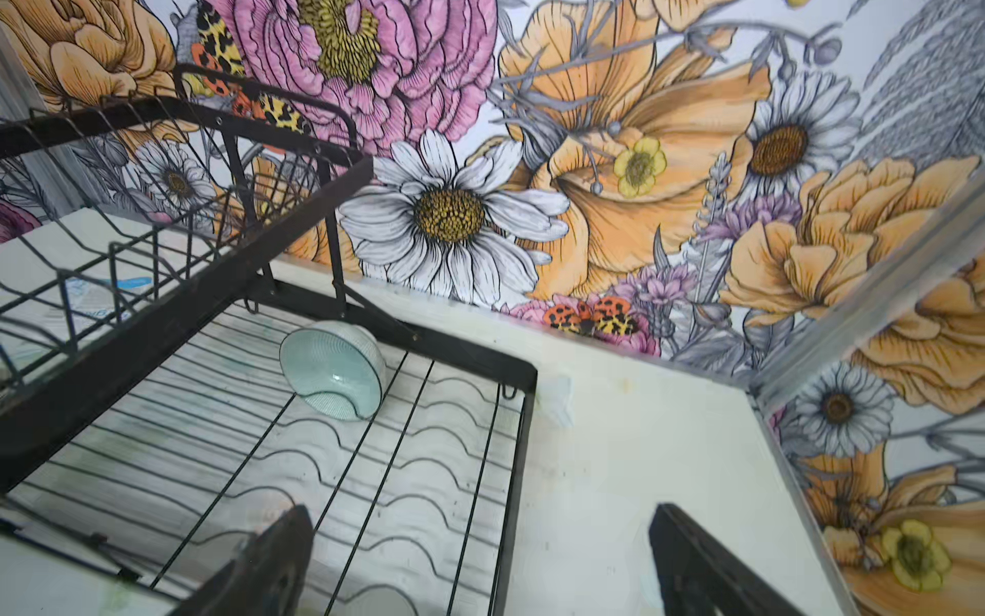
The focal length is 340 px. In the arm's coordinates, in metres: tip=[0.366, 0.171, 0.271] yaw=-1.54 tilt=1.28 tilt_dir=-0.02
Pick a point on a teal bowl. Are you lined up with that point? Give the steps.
Teal bowl: at (332, 371)
Where the gripper would land, going straight down: below the image
Offset right in the image ~ -0.126 m
Offset up in the image ~ 0.215 m
Image right, in the arm's axes = (cos(yaw), sin(yaw)) = (cos(-1.54), sin(-1.54)) = (0.031, -1.000)
Image up, in the arm's axes = (-sin(yaw), cos(yaw)) = (1.000, 0.031)
Move = offset right * image right + offset up * image up = -0.126 * (0.031, -1.000) + 0.215 * (1.000, 0.031) = (0.211, 0.133) m
Target = tip + move = (0.366, 0.171) + (0.211, 0.133) = (0.577, 0.304) m
Length of the move = sqrt(0.211**2 + 0.133**2) = 0.249 m
Lined up (within 0.02 m)? 0.249 >= 0.02, so no
